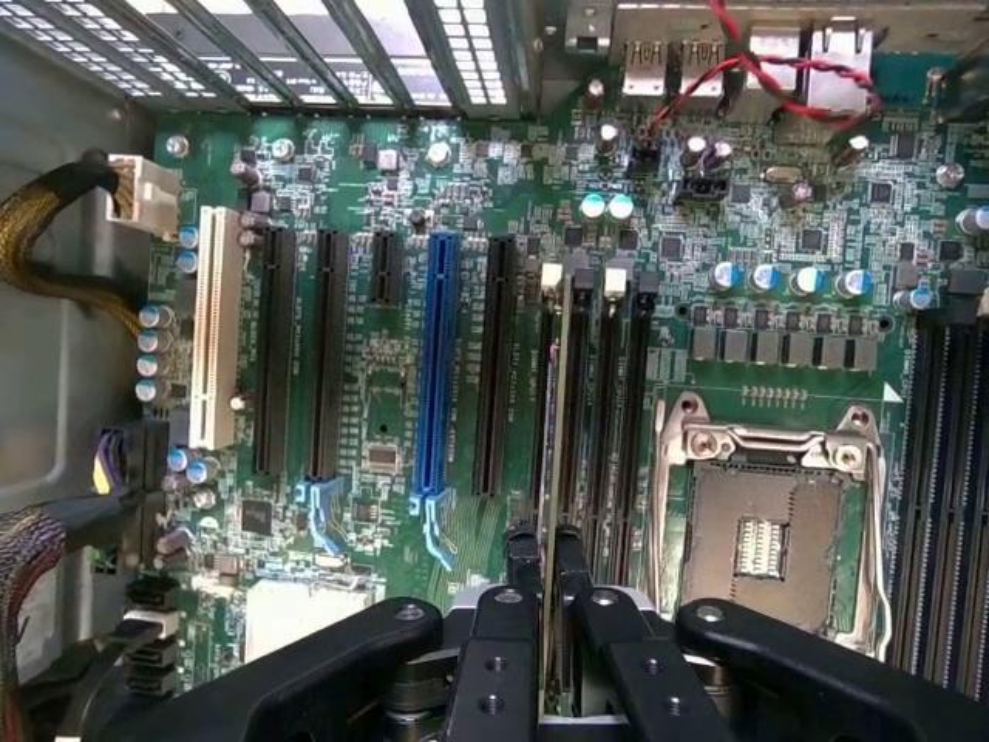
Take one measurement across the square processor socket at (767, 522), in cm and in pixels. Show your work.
Real span: about 7.5 cm
Edge pixels: (653, 514), (878, 531)
Span in the image = sqrt((878 - 653)^2 + (531 - 514)^2) = 226 px
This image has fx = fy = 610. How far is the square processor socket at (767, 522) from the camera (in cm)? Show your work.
Distance from the camera = focal length * real span / span in the image = 610 * 7.5 / 226 = 20.2 cm
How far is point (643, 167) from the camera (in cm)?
20.3
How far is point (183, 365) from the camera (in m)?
0.229
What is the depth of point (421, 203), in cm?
21.9
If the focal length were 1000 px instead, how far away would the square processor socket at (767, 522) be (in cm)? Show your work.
Distance from the camera = focal length * real span / span in the image = 1000 * 7.5 / 226 = 33.2 cm
